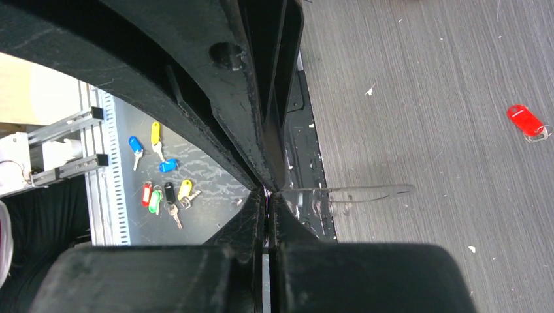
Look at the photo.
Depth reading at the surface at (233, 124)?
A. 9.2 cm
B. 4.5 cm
A
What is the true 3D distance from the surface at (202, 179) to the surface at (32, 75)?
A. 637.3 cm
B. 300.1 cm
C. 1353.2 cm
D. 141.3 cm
D
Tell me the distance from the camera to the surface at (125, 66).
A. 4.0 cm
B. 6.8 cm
B
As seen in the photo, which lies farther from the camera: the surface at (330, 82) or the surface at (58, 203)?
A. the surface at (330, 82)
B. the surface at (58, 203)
B
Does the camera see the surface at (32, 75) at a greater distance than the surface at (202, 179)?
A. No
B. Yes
B
